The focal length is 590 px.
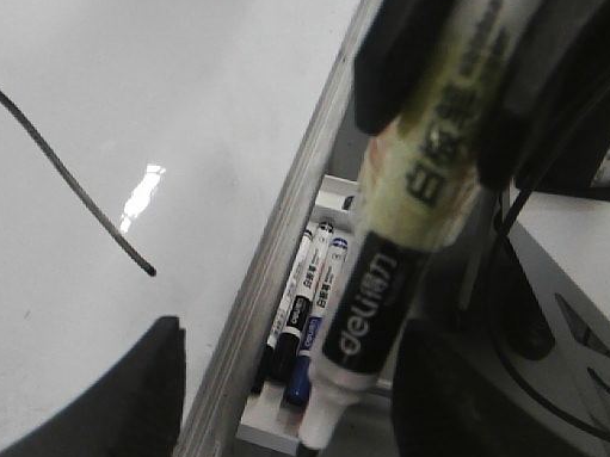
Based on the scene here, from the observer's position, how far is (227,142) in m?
0.288

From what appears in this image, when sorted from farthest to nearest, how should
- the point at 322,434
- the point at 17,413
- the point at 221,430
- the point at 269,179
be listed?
the point at 269,179
the point at 221,430
the point at 17,413
the point at 322,434

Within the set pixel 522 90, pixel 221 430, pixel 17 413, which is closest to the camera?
pixel 522 90

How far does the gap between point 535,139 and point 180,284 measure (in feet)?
0.579

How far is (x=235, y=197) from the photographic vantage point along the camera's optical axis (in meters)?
0.280

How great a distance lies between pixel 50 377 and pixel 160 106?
126 mm

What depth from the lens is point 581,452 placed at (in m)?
0.075

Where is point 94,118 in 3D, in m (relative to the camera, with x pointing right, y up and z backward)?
(-0.087, 0.046, -0.241)

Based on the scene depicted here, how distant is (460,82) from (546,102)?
0.014m

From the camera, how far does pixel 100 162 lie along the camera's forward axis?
23.7 centimetres

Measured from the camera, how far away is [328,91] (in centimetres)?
35.6

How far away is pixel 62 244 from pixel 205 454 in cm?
9.2

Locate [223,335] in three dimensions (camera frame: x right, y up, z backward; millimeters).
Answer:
(-34, -44, -246)

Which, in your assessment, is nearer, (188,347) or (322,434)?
(322,434)

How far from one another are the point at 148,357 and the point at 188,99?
20.5 centimetres

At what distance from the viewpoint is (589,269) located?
0.426m

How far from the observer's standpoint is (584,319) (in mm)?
436

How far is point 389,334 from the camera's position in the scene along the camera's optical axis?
4.39 inches

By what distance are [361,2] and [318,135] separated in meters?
0.152

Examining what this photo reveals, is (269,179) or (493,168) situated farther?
(269,179)

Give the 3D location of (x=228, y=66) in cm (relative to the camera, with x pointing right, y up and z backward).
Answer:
(-4.0, 8.6, -30.5)

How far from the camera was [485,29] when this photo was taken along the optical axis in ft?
0.311

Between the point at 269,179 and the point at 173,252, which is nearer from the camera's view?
the point at 173,252
